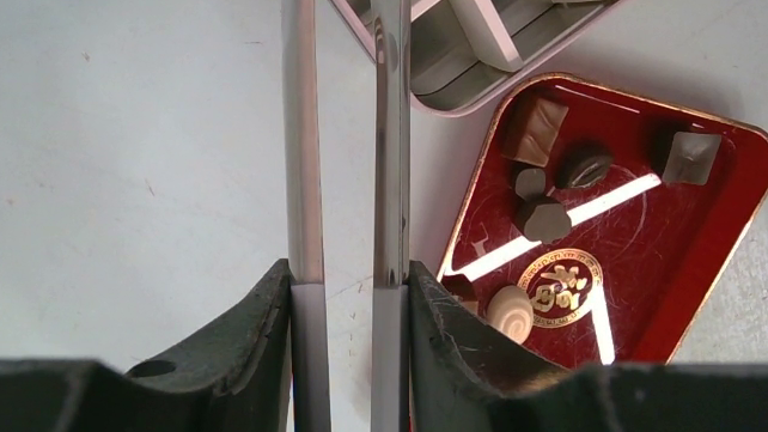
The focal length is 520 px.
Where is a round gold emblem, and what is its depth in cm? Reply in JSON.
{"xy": [559, 281], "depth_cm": 31.0}
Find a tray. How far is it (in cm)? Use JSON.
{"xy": [650, 242], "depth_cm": 30.7}
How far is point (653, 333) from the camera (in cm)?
33.1
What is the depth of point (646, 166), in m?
0.287
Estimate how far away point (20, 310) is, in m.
0.281
